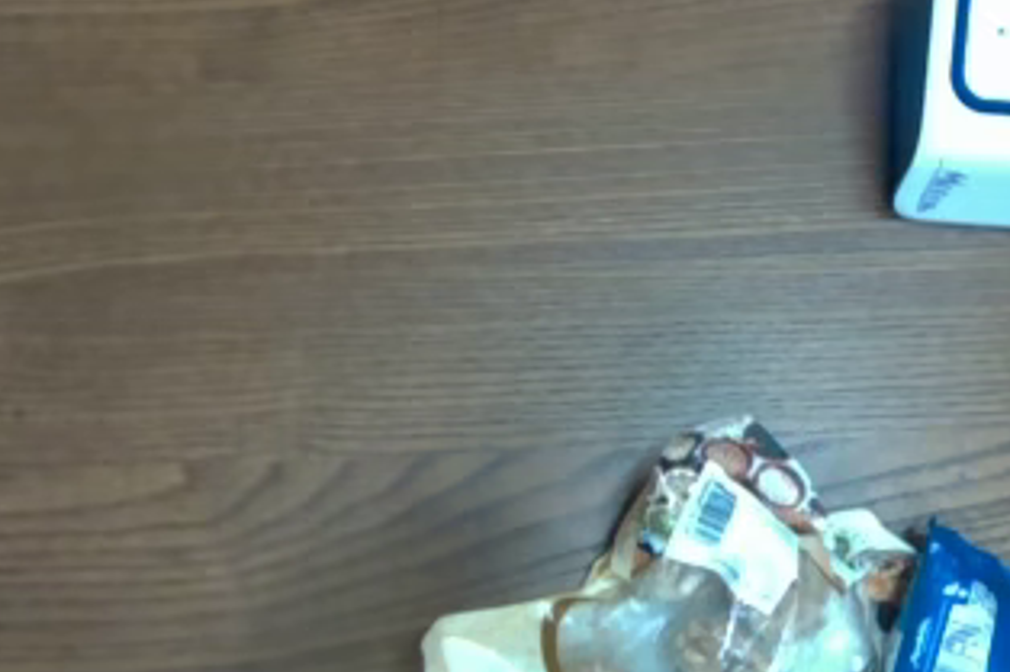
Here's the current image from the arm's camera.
hey, quick one: which side does the white label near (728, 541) need to scoot toward to be centred horizontally in the picture? -> Left
is the white label narrow enough for a gripper opening of 20 mm? Reply YES or NO. -> NO
